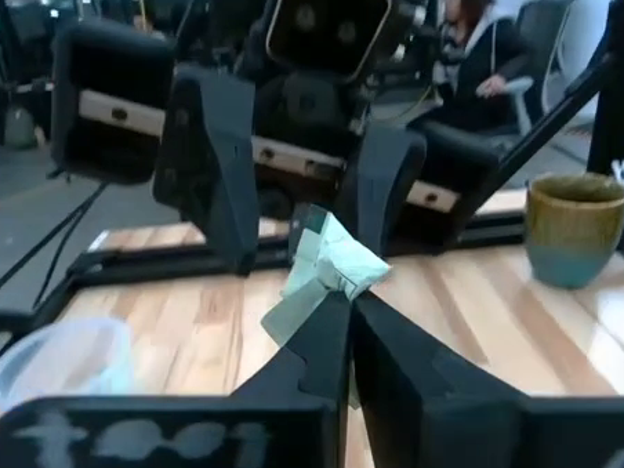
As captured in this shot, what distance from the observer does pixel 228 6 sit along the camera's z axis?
0.227m

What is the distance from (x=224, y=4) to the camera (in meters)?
0.228

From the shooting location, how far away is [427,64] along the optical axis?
179.2 cm

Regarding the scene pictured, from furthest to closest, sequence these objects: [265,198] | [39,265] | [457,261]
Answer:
[39,265]
[457,261]
[265,198]

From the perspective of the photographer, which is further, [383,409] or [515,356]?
[515,356]

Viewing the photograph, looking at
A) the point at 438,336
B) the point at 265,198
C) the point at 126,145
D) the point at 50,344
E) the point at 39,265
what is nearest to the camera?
the point at 126,145

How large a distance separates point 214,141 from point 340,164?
0.218 ft

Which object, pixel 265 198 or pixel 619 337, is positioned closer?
pixel 265 198

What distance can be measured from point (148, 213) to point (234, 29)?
3093 millimetres

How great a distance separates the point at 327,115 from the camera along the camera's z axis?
0.197 metres

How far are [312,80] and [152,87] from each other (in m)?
0.067

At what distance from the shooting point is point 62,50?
15.7 cm

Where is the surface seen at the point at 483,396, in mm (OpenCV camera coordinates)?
(22, 21, 57)

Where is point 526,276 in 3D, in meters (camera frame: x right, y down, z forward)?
(0.263, 0.053, 0.545)

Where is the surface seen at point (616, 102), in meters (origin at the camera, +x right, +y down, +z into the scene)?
(0.368, -0.158, 0.533)

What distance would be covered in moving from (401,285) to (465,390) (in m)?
0.505

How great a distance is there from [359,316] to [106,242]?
734 millimetres

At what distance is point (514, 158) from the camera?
0.565m

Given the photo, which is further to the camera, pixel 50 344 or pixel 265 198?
pixel 50 344

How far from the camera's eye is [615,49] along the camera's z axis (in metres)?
0.506

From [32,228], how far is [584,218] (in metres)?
3.409

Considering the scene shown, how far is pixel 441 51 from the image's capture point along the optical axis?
68.75 inches

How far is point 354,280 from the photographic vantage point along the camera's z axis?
0.332 feet
